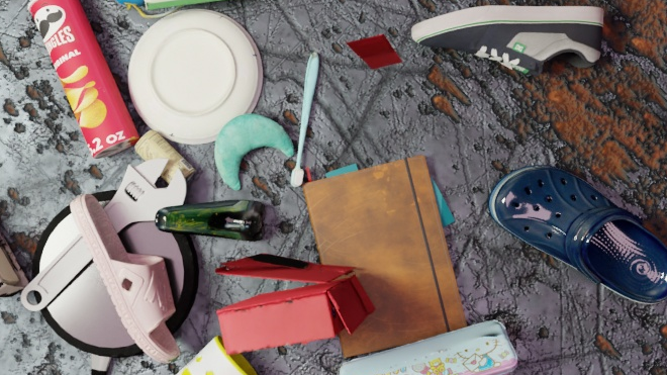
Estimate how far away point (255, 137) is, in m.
1.204
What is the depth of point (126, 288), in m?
1.124
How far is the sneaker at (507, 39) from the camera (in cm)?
116.3
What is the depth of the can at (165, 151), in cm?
122.8
